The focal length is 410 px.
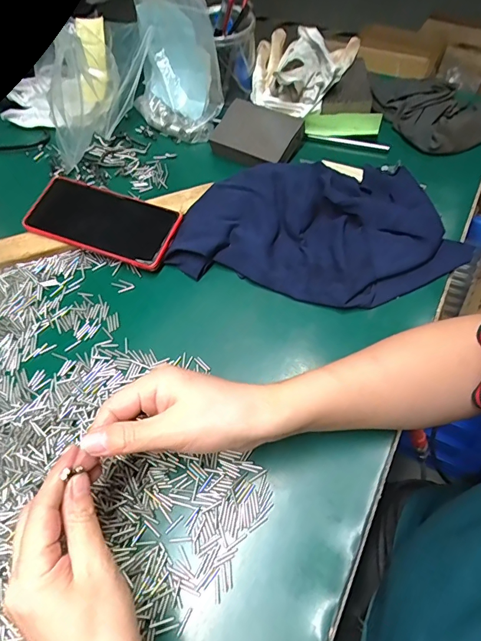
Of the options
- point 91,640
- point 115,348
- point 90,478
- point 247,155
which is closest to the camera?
point 91,640

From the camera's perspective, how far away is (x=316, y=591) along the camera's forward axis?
0.936 feet

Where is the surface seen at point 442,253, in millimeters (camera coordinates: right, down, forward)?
(204, -68, 412)

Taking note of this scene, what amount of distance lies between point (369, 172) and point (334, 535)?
38.8cm

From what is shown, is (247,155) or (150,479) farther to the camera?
(247,155)

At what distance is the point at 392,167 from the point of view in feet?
1.549

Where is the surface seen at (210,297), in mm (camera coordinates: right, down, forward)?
(-30, -24, 417)

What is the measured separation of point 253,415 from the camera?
10.55 inches

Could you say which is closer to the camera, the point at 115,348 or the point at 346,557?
the point at 346,557

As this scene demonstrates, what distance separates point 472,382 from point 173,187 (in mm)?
443

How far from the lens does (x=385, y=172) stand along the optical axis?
0.479m

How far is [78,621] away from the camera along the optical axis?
21.4 centimetres

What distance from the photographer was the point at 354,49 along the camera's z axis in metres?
0.558

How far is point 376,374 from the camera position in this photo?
29.4cm

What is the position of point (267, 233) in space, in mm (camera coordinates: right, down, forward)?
(29, -91, 429)

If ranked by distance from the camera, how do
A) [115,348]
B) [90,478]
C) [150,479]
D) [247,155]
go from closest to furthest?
[90,478] < [150,479] < [115,348] < [247,155]

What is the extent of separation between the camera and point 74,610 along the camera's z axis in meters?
0.216

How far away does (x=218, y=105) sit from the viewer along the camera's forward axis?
52.2 centimetres

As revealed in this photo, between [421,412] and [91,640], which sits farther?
[421,412]

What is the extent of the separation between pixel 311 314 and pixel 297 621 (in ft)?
0.797

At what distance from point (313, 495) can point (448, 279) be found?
0.808 feet

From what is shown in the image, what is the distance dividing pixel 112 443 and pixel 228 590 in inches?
5.51

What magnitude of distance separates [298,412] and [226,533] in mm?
116
